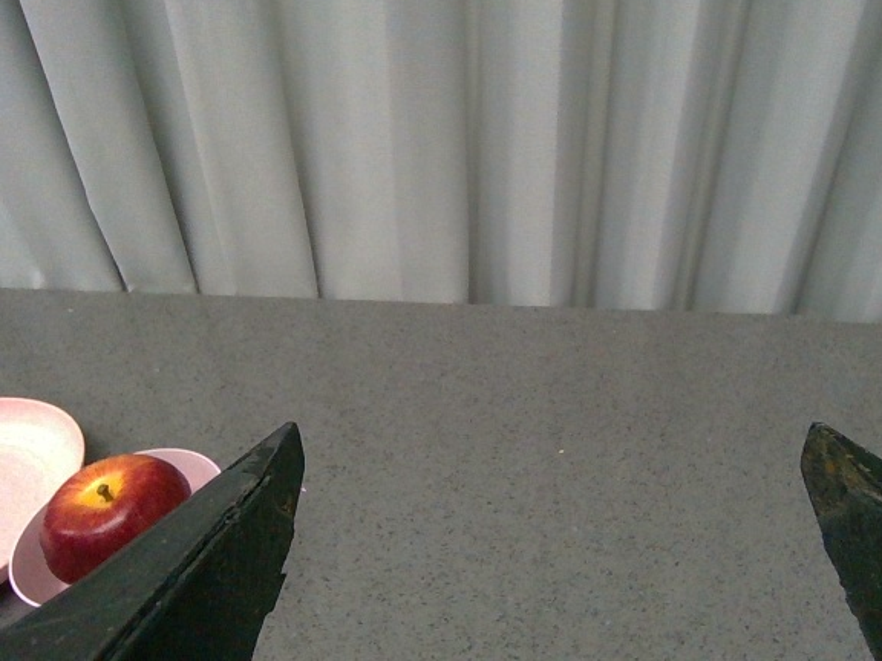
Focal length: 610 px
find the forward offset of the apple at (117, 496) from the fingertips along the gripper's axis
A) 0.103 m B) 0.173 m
B) 0.173 m

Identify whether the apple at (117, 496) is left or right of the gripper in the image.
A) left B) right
A) left

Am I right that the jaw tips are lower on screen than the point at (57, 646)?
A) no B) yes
A) no

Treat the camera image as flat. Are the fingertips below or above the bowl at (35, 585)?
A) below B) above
B) above

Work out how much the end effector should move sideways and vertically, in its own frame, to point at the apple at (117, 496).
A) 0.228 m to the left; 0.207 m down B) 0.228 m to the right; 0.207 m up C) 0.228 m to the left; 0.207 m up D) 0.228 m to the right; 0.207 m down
A) 0.228 m to the left; 0.207 m down

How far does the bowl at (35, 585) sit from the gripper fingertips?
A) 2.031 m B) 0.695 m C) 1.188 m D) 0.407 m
D) 0.407 m

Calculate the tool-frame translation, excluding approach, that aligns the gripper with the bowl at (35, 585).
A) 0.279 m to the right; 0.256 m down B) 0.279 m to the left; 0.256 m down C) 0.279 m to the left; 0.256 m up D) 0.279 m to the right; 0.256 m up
B) 0.279 m to the left; 0.256 m down

